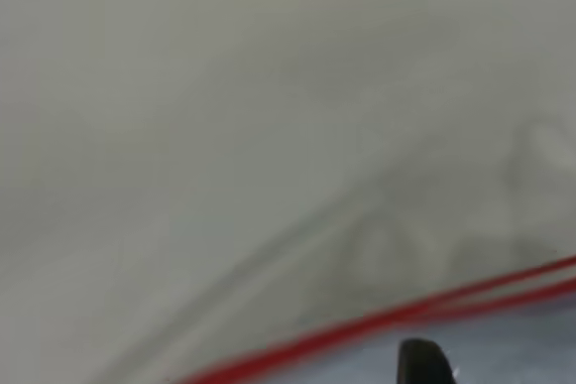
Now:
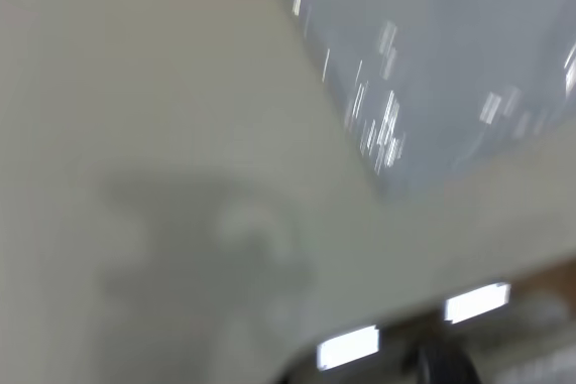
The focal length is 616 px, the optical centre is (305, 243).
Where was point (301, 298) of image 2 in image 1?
out of view
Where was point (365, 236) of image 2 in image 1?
out of view
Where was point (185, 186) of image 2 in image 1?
out of view
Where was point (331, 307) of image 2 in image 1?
out of view
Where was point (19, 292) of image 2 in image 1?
out of view
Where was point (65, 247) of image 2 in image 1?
out of view
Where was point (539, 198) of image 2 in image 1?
out of view
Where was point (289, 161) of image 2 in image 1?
out of view
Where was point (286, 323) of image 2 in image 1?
out of view
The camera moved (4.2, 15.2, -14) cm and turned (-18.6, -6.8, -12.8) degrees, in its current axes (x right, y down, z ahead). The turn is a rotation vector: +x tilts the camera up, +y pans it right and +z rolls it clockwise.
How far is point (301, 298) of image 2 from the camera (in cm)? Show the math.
In image 1: out of view, so can't triangulate
Depth by eye ≈ 52.9 cm
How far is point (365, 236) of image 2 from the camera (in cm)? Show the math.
In image 1: out of view, so can't triangulate
Depth by eye ≈ 53.5 cm
